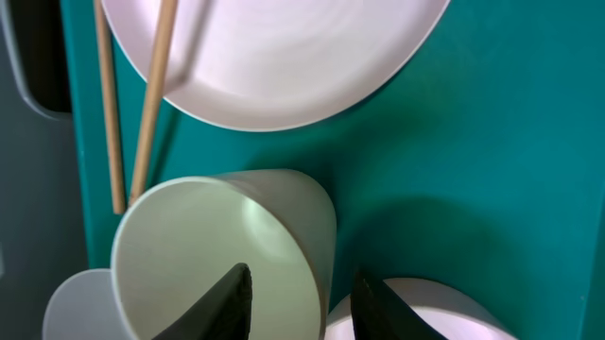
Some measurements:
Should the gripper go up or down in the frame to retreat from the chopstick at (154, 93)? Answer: down
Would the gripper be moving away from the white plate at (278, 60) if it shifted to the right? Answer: yes
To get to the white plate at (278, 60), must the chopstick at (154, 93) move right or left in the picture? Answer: right
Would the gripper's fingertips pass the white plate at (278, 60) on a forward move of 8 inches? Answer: yes
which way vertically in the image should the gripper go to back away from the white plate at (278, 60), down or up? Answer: down
